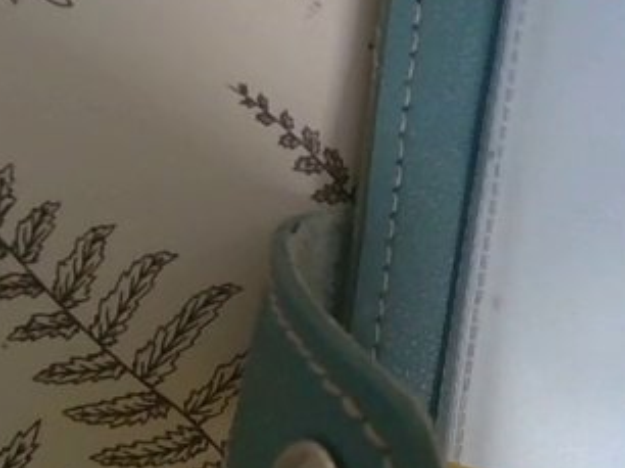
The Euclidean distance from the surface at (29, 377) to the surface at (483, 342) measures 4.9 centimetres.
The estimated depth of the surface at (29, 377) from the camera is 8.2 centimetres.
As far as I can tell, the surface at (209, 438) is 9.0 centimetres from the camera.
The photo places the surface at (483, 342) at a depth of 9.1 centimetres.
